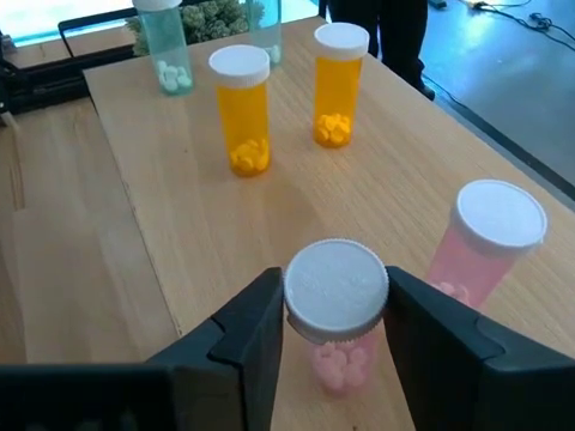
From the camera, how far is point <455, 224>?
0.12m.
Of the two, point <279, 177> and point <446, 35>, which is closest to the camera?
Point <279, 177>.
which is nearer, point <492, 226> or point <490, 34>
Point <492, 226>.
